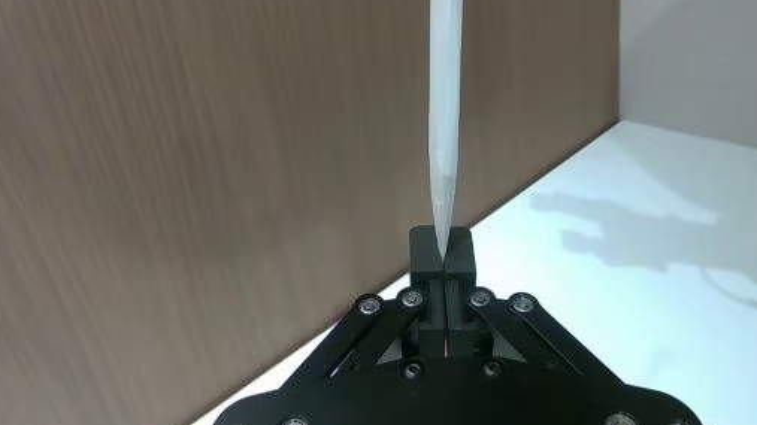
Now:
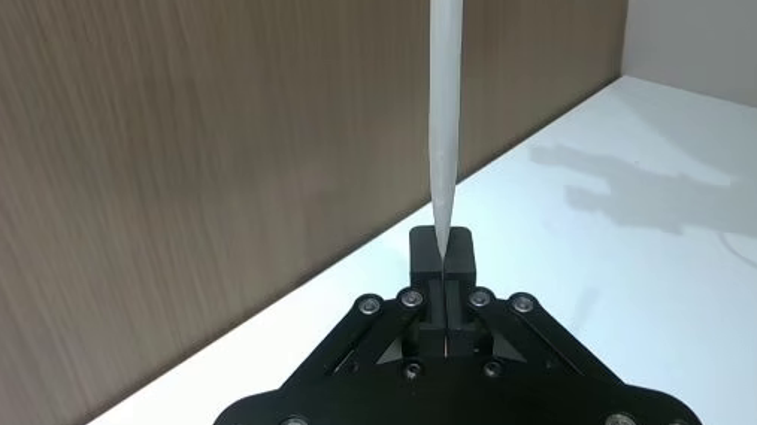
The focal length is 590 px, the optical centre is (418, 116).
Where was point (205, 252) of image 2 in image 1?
[239, 304]
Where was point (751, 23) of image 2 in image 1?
[731, 69]
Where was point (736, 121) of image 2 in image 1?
[726, 160]
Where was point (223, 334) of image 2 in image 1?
[257, 376]
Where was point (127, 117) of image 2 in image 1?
[173, 193]
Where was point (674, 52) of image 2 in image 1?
[664, 98]
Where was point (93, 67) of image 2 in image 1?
[146, 156]
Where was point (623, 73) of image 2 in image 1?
[621, 118]
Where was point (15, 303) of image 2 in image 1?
[87, 351]
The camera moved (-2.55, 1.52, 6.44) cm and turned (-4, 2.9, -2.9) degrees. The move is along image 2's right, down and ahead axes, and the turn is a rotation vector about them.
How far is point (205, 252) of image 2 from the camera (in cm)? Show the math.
Match in image 1: (239, 304)
Lens distortion: small
Corrected for the turn = (239, 304) rotated by (4, -2.9, 2.9) degrees = (201, 252)
Shift in x = 201 - 205 = -4 px, too small to triangulate
Depth ≈ 37.5 cm
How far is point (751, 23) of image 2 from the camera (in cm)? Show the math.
Match in image 1: (731, 69)
Lens distortion: small
Corrected for the turn = (731, 69) rotated by (4, -2.9, 2.9) degrees = (699, 44)
Shift in x = 699 - 751 = -52 px
Pixels from centre = 699 - 418 = 281 px
Depth = (focal length · move right - pixels from centre · move ahead) / shift = (590 · (-2.55) - 281 · 6.44) / (-52) = (-1504.5 - 1809.64) / (-52) = -3314.14 / (-52) = 63.7 cm
